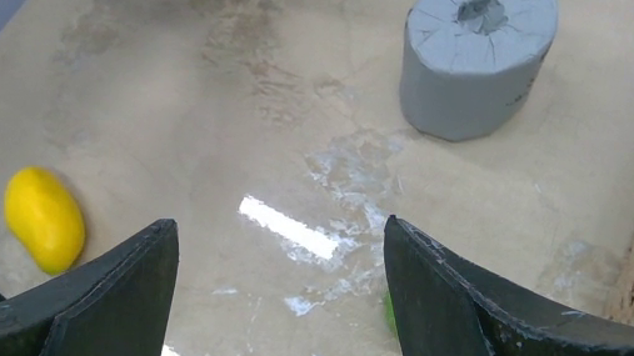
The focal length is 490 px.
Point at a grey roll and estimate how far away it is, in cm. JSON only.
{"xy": [480, 30], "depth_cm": 37.4}
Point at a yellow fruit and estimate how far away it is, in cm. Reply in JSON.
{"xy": [41, 212], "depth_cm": 46.4}
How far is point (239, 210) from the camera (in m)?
0.473
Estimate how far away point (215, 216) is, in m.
0.476
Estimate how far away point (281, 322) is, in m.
0.422
